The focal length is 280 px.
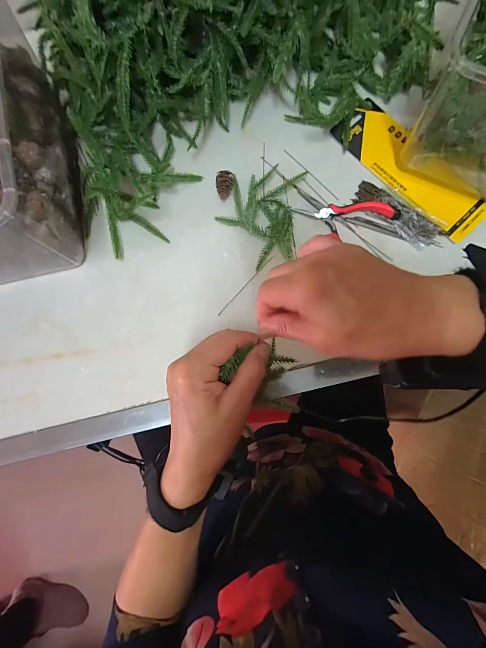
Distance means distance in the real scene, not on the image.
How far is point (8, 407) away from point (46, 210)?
23.2cm

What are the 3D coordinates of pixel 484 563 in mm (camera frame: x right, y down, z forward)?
(467, 464, 550)

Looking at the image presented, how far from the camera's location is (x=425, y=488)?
68.8cm

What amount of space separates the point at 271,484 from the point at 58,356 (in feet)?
0.974

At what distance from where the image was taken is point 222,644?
7.52 inches

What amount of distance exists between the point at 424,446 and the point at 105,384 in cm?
80.9

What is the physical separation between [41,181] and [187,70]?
0.681ft

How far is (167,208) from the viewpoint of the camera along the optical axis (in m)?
0.375

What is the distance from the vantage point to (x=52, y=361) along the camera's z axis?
1.138ft

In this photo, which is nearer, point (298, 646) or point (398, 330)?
point (398, 330)

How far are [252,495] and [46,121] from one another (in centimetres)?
50.0

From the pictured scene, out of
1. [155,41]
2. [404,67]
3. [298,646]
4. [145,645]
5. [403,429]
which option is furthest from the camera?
[403,429]

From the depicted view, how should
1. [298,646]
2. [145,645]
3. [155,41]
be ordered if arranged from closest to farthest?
[298,646] → [145,645] → [155,41]

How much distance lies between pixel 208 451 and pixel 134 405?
164mm

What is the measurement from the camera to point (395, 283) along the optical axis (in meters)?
0.176

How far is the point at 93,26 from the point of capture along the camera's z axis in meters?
0.281

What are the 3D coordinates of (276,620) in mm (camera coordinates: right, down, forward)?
(23, 200, 191)

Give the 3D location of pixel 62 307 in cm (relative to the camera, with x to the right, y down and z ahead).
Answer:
(-22.9, -2.1, 36.0)

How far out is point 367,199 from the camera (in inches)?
14.42

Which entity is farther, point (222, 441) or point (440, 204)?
point (440, 204)

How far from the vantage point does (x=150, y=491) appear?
23.4cm

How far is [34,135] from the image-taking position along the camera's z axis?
1.022 ft

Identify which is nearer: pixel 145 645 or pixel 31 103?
pixel 145 645
